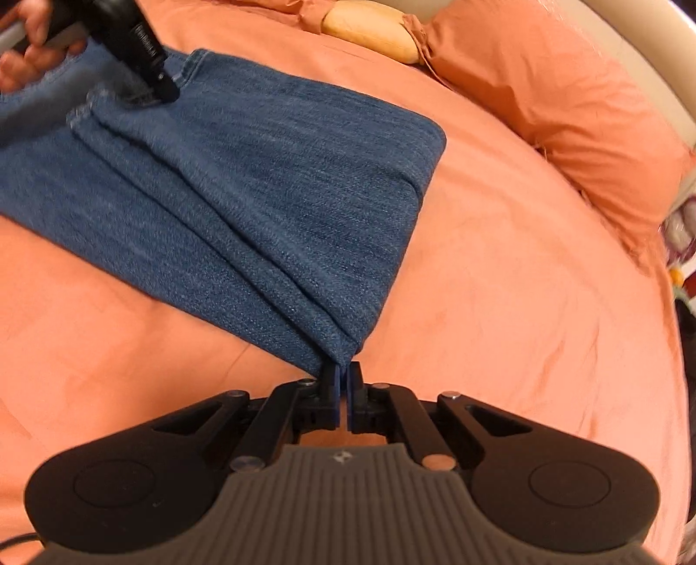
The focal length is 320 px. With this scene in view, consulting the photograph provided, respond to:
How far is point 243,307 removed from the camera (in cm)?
16.7

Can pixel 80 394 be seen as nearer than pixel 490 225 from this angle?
Yes

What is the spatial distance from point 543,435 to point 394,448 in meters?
0.037

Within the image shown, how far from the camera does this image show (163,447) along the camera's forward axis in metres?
0.058

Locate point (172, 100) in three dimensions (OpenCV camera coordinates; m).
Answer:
(-0.142, -0.161, 0.204)

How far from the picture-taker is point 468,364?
21.9 cm

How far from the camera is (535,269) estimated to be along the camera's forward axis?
29.5 centimetres

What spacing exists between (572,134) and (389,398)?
578 mm

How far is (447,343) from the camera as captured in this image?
0.222 m

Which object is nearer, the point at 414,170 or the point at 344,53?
the point at 414,170

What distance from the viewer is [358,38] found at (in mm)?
440

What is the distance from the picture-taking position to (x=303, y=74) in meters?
0.341

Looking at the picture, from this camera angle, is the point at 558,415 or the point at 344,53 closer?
the point at 558,415

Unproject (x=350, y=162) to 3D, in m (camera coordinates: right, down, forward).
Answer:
(0.003, -0.089, 0.204)

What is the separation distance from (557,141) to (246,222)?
0.548 metres

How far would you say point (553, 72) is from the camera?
1.209 feet

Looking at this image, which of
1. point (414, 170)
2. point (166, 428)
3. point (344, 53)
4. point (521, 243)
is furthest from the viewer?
point (344, 53)

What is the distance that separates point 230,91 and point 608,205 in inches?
24.63

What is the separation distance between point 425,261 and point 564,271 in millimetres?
203

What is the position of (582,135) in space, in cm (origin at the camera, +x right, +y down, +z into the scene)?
(40.8, -27.6, 39.9)

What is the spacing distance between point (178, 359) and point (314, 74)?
37.5 cm

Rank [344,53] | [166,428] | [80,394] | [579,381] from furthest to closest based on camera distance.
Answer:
[344,53]
[579,381]
[80,394]
[166,428]

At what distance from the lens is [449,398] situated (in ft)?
0.297
